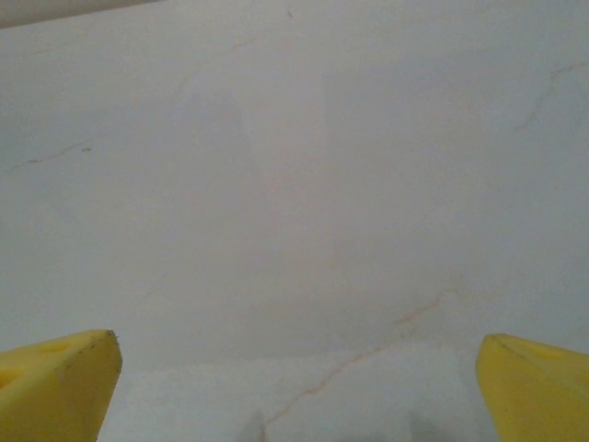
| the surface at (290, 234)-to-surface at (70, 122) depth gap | 8.9 cm |
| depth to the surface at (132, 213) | 22.6 cm |
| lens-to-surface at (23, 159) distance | 27.1 cm |
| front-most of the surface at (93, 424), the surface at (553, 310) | The surface at (93, 424) |
